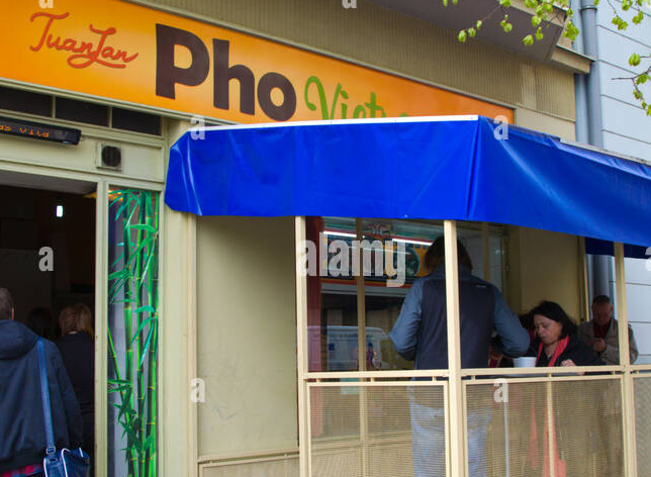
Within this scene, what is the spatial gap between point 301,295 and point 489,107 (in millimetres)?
4491

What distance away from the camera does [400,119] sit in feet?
14.7

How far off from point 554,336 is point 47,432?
136 inches

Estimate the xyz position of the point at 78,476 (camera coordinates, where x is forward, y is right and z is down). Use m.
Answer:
(4.67, -1.41, 1.36)

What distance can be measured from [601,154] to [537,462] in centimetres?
192

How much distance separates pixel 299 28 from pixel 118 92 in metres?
1.87

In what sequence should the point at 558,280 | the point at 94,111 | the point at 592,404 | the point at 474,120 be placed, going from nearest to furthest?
the point at 474,120 → the point at 592,404 → the point at 94,111 → the point at 558,280

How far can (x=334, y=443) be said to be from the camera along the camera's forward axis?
4.76 metres

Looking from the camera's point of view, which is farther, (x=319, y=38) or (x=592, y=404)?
(x=319, y=38)

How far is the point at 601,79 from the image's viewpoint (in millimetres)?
9949

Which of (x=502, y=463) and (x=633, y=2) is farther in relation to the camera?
(x=633, y=2)

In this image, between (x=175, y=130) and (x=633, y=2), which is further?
(x=633, y=2)

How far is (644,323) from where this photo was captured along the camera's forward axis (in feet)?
31.9

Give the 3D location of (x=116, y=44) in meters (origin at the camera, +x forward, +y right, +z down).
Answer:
(5.95, -1.45, -1.33)

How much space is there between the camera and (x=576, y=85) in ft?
32.7

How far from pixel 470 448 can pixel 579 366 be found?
137 centimetres

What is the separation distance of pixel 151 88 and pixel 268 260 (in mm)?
1578

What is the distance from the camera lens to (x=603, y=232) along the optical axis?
4924 millimetres

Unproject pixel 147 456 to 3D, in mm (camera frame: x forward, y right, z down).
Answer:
(5830, -1269, 1554)

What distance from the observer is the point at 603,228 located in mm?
4934

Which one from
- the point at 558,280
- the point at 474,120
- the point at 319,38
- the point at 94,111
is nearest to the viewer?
the point at 474,120

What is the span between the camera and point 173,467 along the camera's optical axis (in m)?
5.85

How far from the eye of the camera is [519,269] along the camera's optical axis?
8865 millimetres
